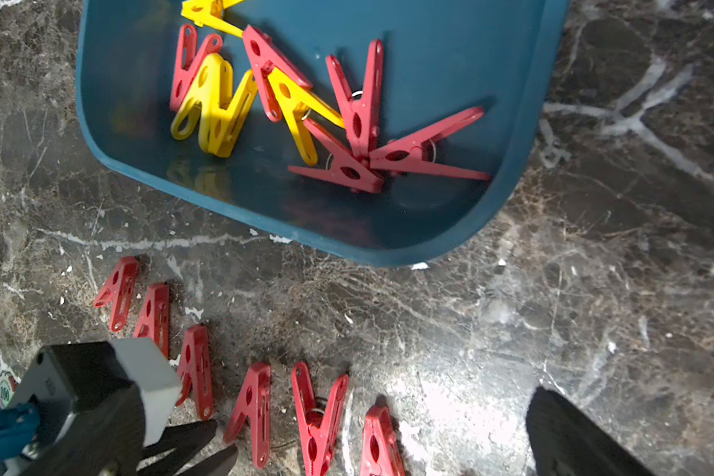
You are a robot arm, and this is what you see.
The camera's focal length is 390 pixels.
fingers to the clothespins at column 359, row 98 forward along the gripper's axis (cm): 14.3
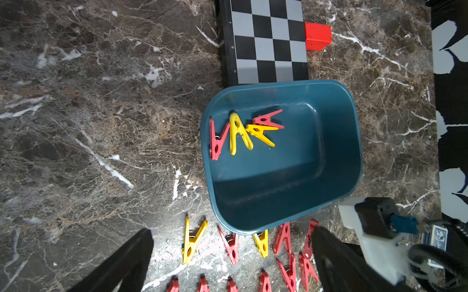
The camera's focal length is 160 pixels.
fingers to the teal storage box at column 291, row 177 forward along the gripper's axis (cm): 16.9
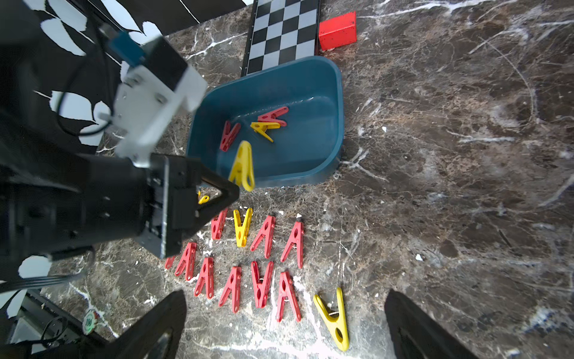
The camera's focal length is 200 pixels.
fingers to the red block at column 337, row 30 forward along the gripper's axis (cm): 33.0
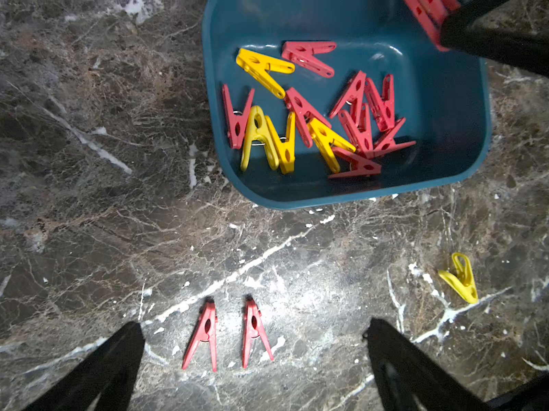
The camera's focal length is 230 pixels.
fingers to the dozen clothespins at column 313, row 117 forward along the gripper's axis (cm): 17.6
